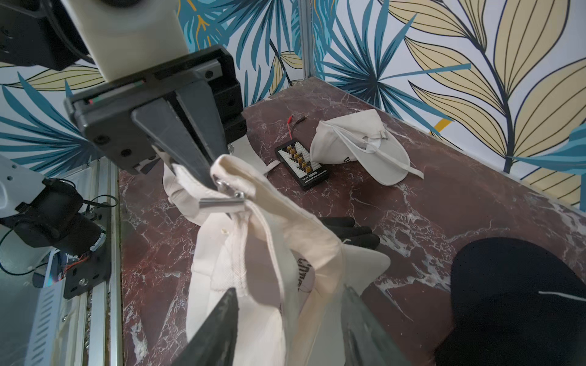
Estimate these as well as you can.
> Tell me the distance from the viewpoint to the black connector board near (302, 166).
0.469 metres.
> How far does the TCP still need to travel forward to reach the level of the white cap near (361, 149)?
0.331 metres.
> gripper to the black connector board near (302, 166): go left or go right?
Right.
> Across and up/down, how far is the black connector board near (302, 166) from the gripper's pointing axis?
Right: 0.030 metres; down: 0.096 metres.
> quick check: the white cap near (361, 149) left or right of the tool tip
Right.
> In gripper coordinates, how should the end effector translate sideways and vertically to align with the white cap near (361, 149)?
Right: 0.143 metres; down: 0.044 metres.
